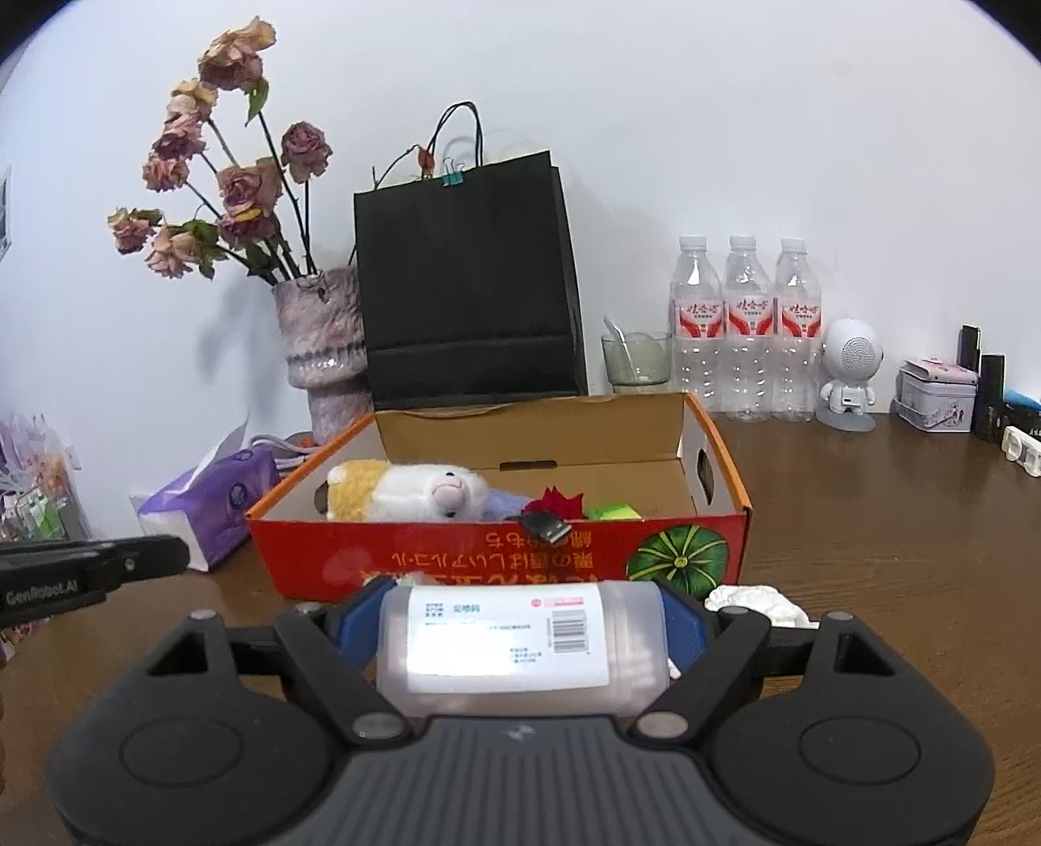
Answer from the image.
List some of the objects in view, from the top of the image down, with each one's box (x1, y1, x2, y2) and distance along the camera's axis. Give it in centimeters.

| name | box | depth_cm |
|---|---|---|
| dried pink rose | [153, 114, 206, 159] | 33.2 |
| dried pink rose | [281, 122, 332, 184] | 40.2 |
| black paper bag | [355, 152, 588, 409] | 50.3 |
| dried pink rose | [142, 152, 189, 192] | 40.0 |
| dried pink rose | [217, 157, 282, 217] | 40.6 |
| dried pink rose | [217, 208, 280, 249] | 43.6 |
| dried pink rose | [146, 226, 198, 278] | 42.6 |
| plastic water bottle | [669, 236, 725, 411] | 50.4 |
| plastic water bottle | [721, 236, 774, 422] | 48.4 |
| plastic water bottle | [770, 238, 822, 421] | 53.2 |
| stone flower vase | [273, 266, 372, 444] | 54.8 |
| white robot figurine | [817, 318, 884, 430] | 45.9 |
| red cardboard box | [247, 394, 751, 602] | 46.4 |
| purple tissue pack | [137, 447, 279, 572] | 36.2 |
| plush toy | [327, 459, 530, 522] | 32.8 |
| crumpled white tissue | [704, 585, 819, 628] | 22.3 |

